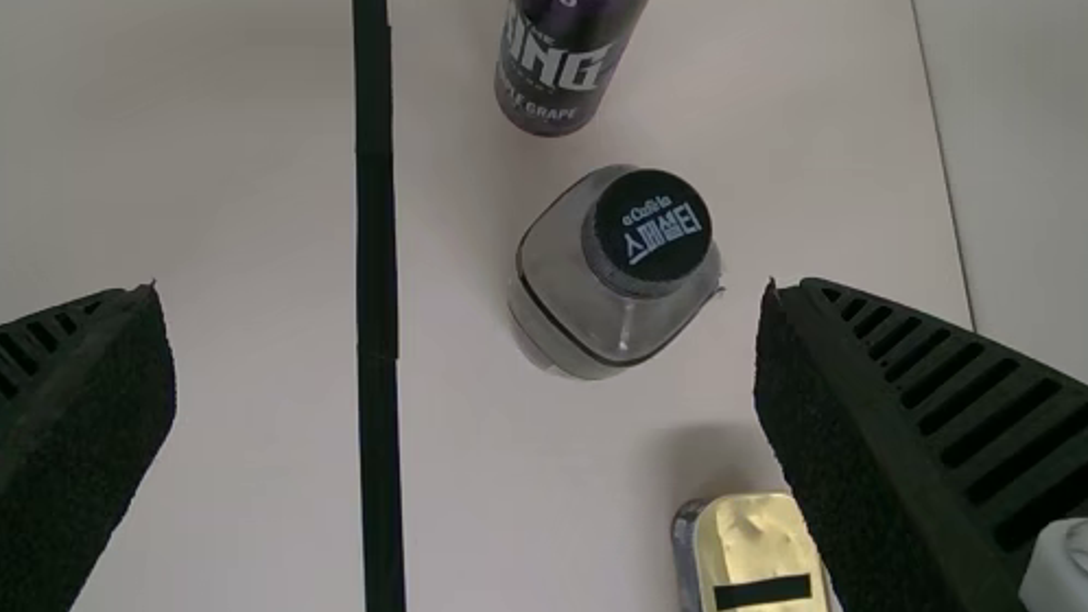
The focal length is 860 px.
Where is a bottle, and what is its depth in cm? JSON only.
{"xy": [619, 259], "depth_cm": 26.9}
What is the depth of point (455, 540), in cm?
39.8
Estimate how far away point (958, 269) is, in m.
0.460
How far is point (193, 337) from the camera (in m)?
0.408
